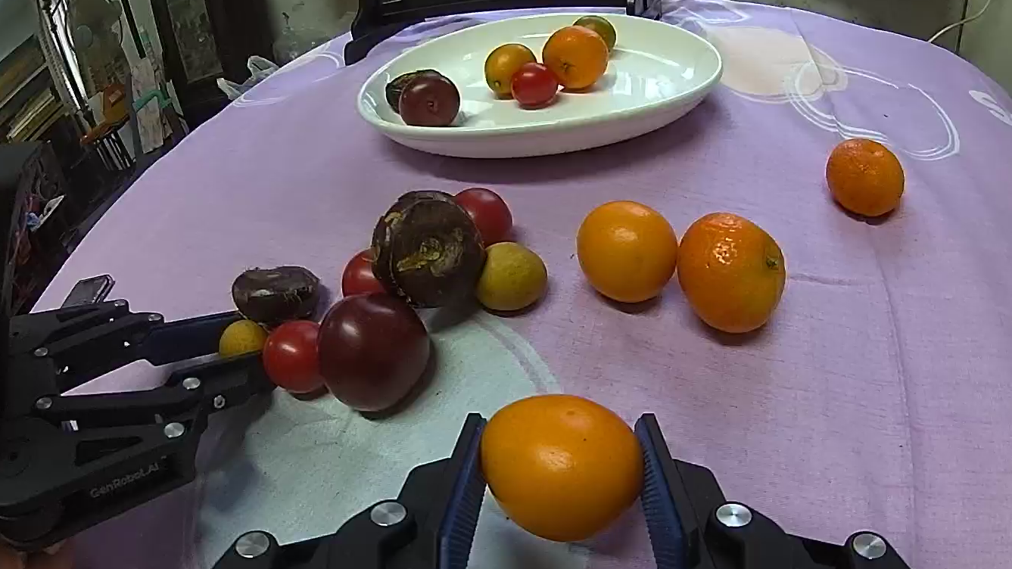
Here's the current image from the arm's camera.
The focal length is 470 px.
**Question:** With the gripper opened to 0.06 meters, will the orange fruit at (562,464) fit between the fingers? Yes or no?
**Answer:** Yes.

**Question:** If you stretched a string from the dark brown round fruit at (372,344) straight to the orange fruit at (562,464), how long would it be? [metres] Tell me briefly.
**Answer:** Straight line: 0.078 meters.

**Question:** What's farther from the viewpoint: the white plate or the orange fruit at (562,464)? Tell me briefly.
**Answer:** The white plate sits farther back.

